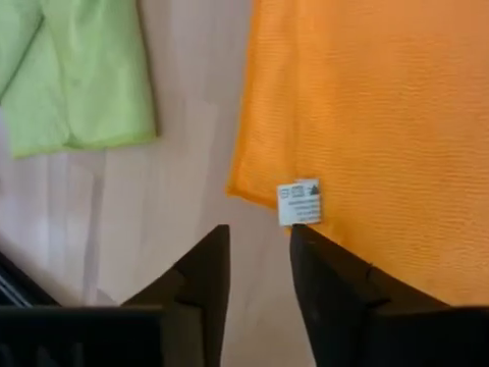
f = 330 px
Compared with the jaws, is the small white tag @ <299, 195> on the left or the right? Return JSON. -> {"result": "right"}
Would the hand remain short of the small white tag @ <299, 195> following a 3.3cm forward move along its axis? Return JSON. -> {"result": true}
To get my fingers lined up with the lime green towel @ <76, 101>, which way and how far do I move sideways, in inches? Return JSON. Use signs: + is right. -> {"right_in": -4.8}
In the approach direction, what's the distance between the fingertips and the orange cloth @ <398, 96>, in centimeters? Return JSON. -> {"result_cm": 4.5}
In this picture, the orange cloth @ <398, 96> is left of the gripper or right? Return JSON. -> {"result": "right"}
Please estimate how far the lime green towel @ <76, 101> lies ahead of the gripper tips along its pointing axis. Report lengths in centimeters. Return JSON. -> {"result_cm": 15.1}
